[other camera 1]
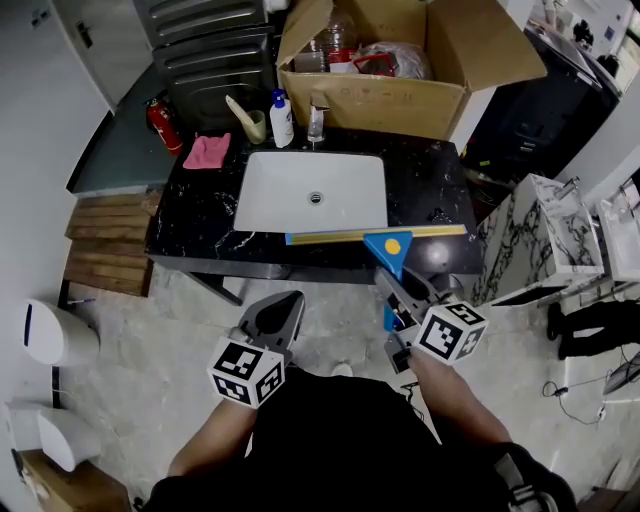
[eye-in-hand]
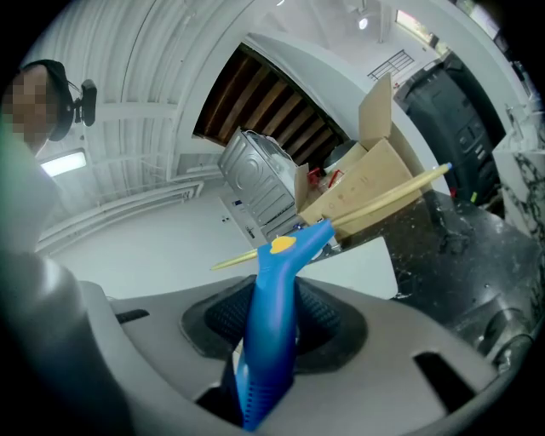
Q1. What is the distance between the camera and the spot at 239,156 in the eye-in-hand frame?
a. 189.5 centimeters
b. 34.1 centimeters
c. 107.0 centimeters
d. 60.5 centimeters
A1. c

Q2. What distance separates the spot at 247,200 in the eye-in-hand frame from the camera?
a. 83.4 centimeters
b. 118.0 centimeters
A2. b

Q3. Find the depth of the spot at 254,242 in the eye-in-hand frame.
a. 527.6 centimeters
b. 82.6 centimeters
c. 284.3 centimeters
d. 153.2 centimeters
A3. c

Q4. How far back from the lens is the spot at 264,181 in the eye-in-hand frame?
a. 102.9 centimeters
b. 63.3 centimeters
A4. a

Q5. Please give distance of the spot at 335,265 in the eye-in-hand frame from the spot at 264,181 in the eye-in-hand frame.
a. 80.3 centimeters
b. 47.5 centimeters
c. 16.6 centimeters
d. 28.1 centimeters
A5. a

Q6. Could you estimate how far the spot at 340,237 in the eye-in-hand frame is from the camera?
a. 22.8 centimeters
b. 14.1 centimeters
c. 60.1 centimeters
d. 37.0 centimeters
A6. c

